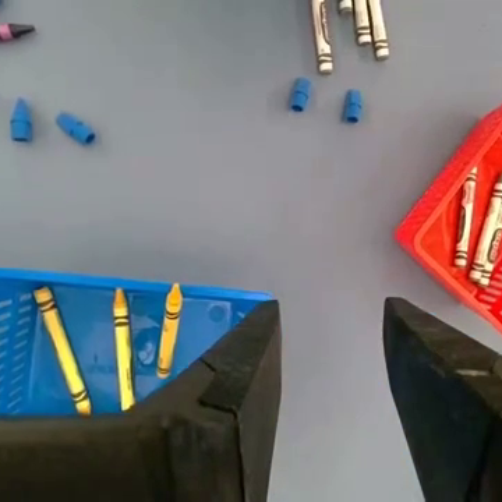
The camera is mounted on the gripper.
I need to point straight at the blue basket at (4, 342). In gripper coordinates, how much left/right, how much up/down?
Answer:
Go 16.5 centimetres to the left and 7.7 centimetres down.
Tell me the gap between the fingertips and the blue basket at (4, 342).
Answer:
It measures 21.5 centimetres.
